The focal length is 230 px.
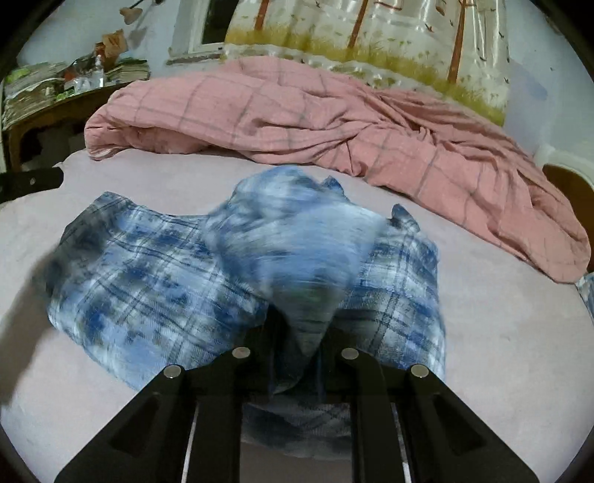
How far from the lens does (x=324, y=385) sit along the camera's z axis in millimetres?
65

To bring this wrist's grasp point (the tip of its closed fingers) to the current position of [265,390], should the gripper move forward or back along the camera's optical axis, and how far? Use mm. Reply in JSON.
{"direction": "back", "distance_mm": 66}

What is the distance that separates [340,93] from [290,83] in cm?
13.0

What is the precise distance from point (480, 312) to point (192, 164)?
53.0 centimetres

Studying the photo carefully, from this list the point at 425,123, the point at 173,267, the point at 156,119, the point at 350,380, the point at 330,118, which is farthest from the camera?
the point at 425,123

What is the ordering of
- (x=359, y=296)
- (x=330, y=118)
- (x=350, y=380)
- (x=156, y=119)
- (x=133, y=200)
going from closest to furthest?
(x=350, y=380) → (x=359, y=296) → (x=133, y=200) → (x=156, y=119) → (x=330, y=118)

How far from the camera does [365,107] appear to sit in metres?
0.491

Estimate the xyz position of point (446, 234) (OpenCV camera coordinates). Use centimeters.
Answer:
(26.0, -2.9, 33.8)

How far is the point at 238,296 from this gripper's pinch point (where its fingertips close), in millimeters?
53

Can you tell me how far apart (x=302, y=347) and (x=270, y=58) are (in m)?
0.703

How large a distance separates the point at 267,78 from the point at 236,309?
0.575m

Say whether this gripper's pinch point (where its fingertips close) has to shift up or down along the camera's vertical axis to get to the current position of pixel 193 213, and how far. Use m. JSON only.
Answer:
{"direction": "up", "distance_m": 0.085}

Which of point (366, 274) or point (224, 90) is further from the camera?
point (224, 90)

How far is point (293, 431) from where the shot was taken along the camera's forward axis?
0.090 meters

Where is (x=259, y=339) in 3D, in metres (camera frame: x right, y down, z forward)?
(-0.014, 0.034, 0.084)

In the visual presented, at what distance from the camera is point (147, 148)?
0.429 meters

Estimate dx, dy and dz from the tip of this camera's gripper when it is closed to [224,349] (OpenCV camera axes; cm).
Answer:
(-4.5, 2.2, -0.6)

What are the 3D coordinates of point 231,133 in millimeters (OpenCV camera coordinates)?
(-127, -228, 390)

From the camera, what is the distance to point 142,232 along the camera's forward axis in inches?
8.02

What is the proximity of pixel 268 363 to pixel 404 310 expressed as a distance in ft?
0.286

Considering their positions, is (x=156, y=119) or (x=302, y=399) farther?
(x=156, y=119)

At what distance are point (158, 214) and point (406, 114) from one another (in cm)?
66.7

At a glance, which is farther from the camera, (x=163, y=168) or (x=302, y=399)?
(x=163, y=168)

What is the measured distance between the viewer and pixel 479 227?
35.8 cm

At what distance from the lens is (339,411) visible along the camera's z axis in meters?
0.082

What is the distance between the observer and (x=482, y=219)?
0.358m

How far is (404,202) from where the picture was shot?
39.3cm
